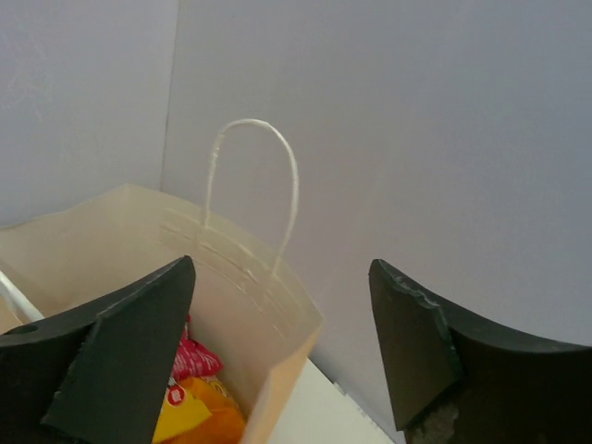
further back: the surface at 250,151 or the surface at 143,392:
The surface at 250,151.
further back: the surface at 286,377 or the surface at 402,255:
The surface at 402,255.
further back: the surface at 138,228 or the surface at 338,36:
The surface at 338,36.
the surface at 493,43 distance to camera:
29.1 cm.
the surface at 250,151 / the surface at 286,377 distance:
36.1 cm.
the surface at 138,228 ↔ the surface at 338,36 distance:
28.1 cm.
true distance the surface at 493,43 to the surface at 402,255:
21.5 cm.
